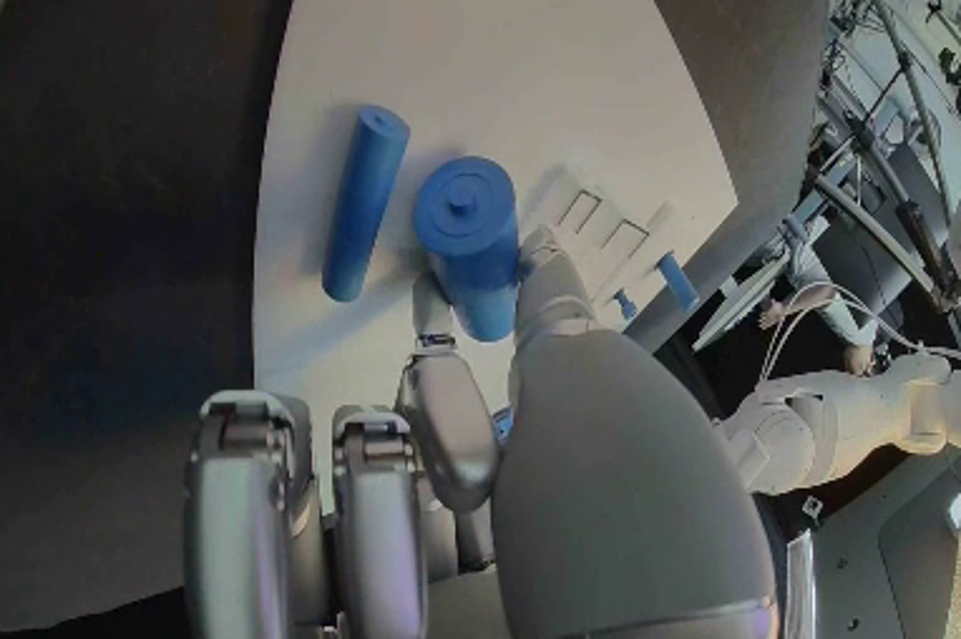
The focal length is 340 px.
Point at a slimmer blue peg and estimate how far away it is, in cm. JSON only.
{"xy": [368, 197], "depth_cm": 8.1}
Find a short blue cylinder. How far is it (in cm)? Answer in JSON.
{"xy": [469, 227], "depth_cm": 9.6}
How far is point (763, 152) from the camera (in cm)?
24.2
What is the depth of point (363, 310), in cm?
13.3
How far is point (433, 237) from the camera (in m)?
0.098
